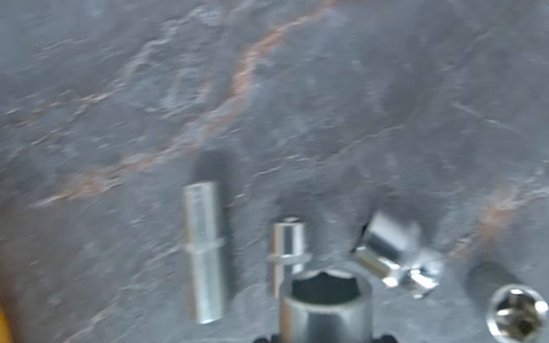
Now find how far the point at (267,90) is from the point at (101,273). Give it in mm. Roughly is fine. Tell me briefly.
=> They're about 97 mm apart.
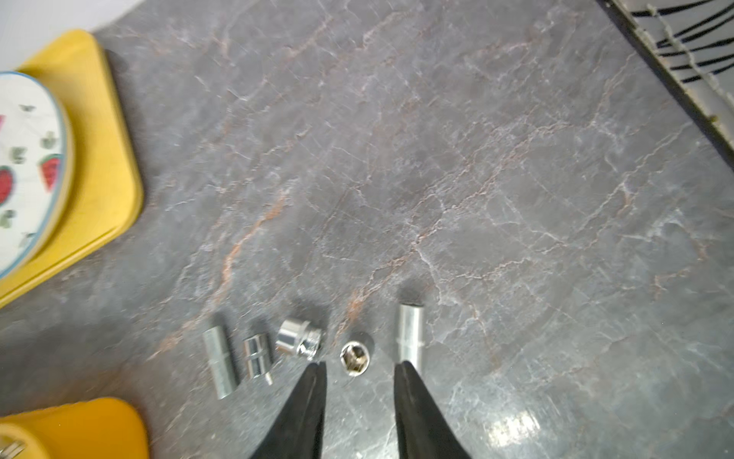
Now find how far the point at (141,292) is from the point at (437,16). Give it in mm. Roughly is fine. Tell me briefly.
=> They're about 338 mm apart.
